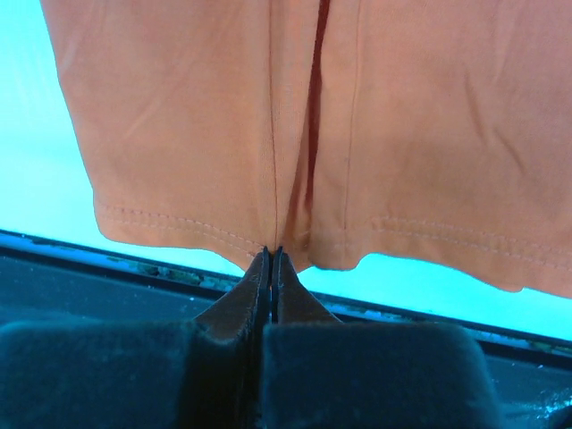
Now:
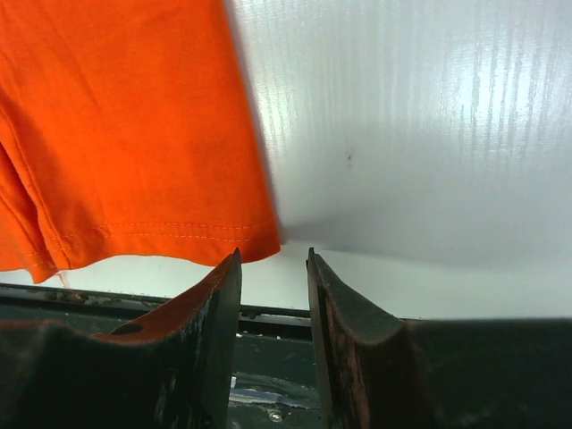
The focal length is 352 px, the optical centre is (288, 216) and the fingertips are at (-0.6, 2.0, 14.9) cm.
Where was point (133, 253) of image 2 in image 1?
[413, 257]
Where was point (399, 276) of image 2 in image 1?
out of view
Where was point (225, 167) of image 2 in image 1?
out of view
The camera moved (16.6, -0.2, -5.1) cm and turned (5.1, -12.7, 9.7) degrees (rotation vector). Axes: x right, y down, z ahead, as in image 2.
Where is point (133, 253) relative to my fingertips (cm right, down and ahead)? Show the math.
Same point in image 1: (413, 257)
Lens distortion: small
With the camera's turn undone = (413, 257) rotated by (-5.1, 12.7, -9.7) degrees = (521, 264)
Shift in x = 521 − 133 = 388 px
Pixels from centre = 521 − 288 = 233 px
Depth = (focal length × move right − pixels from centre × move ahead) ÷ shift = (352 × 16.6 − 233 × (-5.1)) ÷ 388 = (5843.2 − (-1188.3)) ÷ 388 = 7031.5 ÷ 388 = 18.1 cm
Right of the camera = (x − centre x) × depth ÷ focal length = (133 − 288) × 18.1 ÷ 352 = -8.0 cm
Down from the camera = (y − centre y) × depth ÷ focal length = (253 − 216) × 18.1 ÷ 352 = 1.9 cm
From the fingertips = (right, down, depth) − fingertips = (-8.0, 1.9, 18.1) − (-0.6, 2.0, 14.9) = (-7.4, -0.1, 3.2) cm
Between the fingers? no
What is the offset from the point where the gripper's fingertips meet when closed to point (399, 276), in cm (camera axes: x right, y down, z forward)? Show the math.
Same point in image 1: out of view, so can't triangulate
Depth ≈ 15.9 cm
Right of the camera = (x − centre x) × depth ÷ focal length = (399 − 288) × 15.9 ÷ 352 = 5.0 cm
Down from the camera = (y − centre y) × depth ÷ focal length = (276 − 216) × 15.9 ÷ 352 = 2.7 cm
From the fingertips = (right, down, depth) − fingertips = (5.0, 2.7, 15.9) − (-0.6, 2.0, 14.9) = (5.6, 0.7, 1.0) cm
Between the fingers? no
